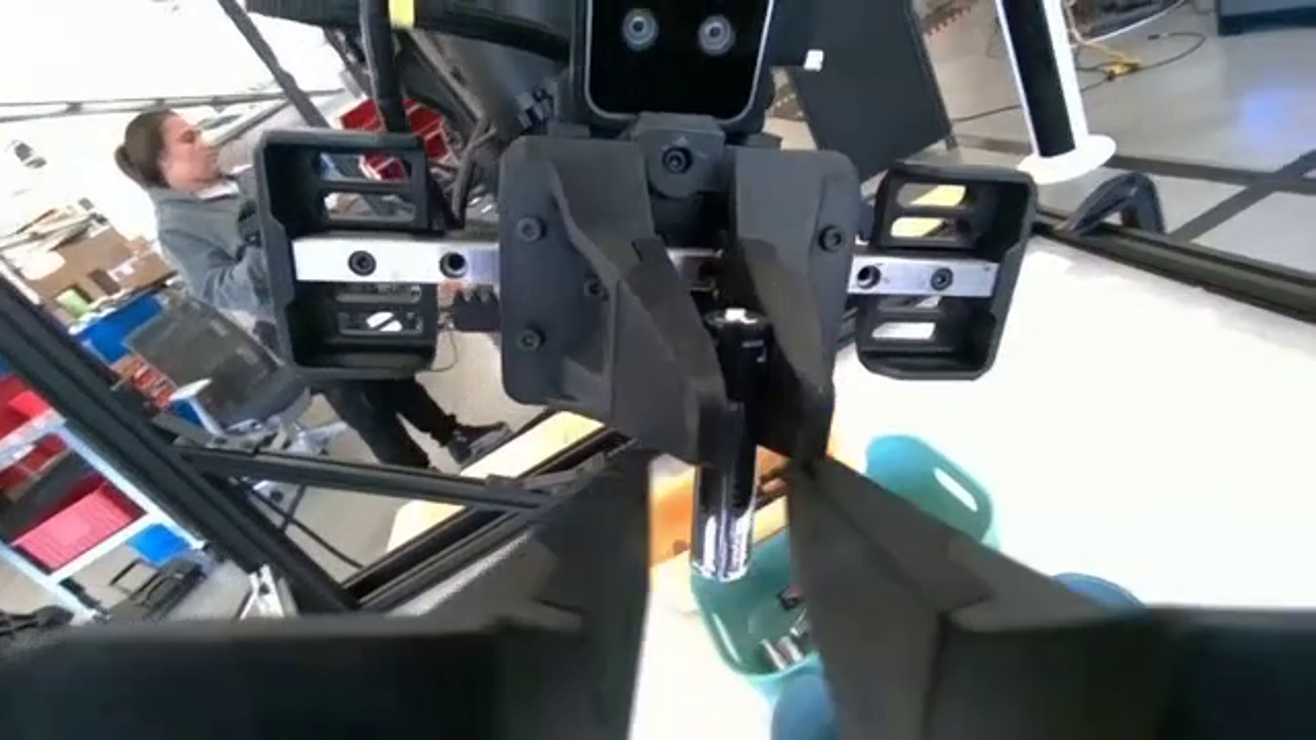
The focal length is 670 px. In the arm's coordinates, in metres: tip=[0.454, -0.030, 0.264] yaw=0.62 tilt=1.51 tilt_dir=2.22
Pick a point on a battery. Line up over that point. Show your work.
Battery: at (718, 463)
Going straight down, the gripper lands at: (716, 481)
Error right in the picture ~ 0.002 m
Error up in the picture ~ -0.001 m
Picture right, in the arm's axes = (cos(yaw), sin(yaw)) = (cos(0.62), sin(0.62)) = (0.814, 0.581)
Picture up, in the arm's axes = (-sin(yaw), cos(yaw)) = (-0.581, 0.814)
Move = error right * picture right + error up * picture up = 0.002 * (0.814, 0.581) + (-0.001) * (-0.581, 0.814) = (0.002, 0.000) m
Target = tip + move = (0.454, -0.030) + (0.002, 0.000) = (0.456, -0.030) m
Length of the move = sqrt(0.002**2 + 0.000**2) = 0.002 m
Lined up before moving (within 0.02 m)? 0.002 < 0.02, so yes
